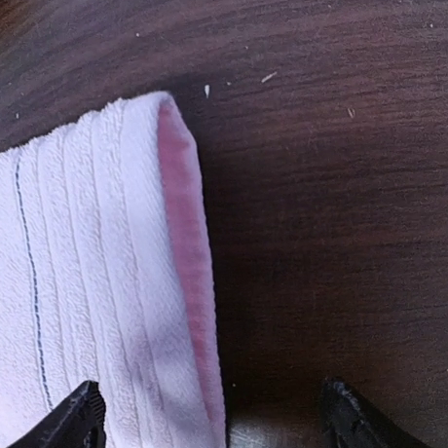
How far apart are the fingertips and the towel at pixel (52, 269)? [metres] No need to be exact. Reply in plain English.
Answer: 0.07 meters away.
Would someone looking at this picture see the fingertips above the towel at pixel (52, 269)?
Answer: No.
